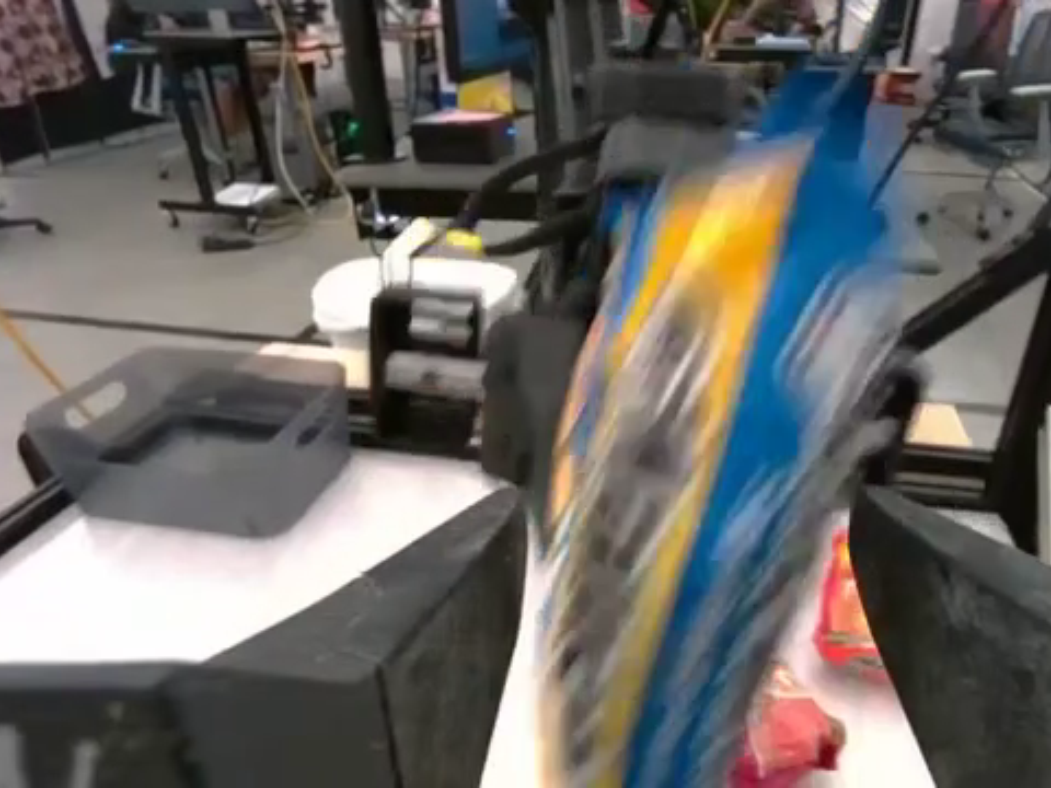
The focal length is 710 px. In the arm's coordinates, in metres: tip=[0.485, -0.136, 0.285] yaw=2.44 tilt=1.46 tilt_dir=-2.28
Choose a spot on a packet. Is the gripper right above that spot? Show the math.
Packet: at (686, 416)
Going straight down, the gripper lands at: (693, 523)
Gap right in the picture ≈ -0.002 m
Gap up in the picture ≈ 0.007 m
Picture right, in the arm's axes = (cos(yaw), sin(yaw)) = (cos(2.44), sin(2.44)) = (-0.764, 0.645)
Picture up, in the arm's axes = (-sin(yaw), cos(yaw)) = (-0.645, -0.764)
Move = gap right * picture right + gap up * picture up = -0.002 * (-0.764, 0.645) + 0.007 * (-0.645, -0.764) = (-0.003, -0.007) m
Target = tip + move = (0.485, -0.136) + (-0.003, -0.007) = (0.482, -0.143) m
Distance to move = sqrt((-0.003)^2 + (-0.007)^2) = 0.008 m
Lined up (within 0.02 m)? 0.008 < 0.02, so yes
